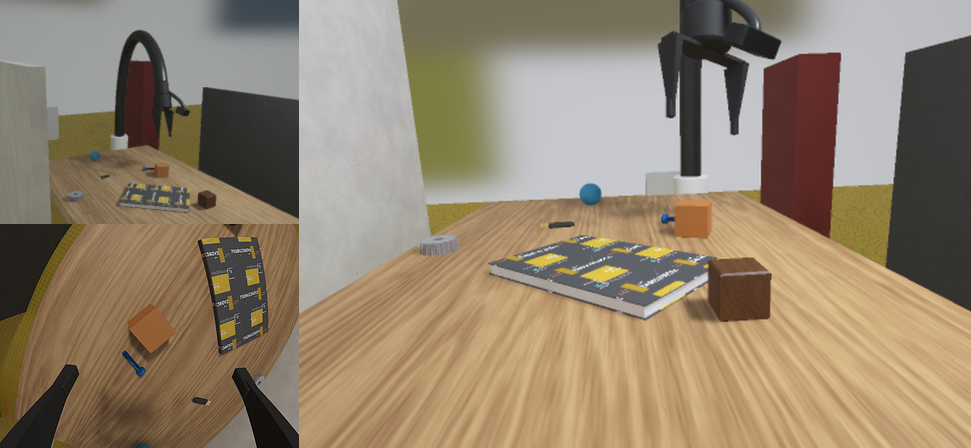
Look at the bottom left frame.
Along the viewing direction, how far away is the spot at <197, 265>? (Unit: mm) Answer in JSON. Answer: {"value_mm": 219}
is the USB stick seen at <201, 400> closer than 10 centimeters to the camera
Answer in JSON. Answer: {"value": false}
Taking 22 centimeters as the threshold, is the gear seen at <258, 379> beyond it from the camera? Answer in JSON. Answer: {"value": true}
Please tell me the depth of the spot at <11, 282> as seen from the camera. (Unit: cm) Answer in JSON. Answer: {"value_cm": 45.2}
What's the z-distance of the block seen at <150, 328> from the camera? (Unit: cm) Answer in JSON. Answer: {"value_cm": 19.1}
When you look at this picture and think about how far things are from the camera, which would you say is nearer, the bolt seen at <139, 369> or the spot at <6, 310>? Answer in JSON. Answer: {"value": "bolt seen at <139, 369>"}
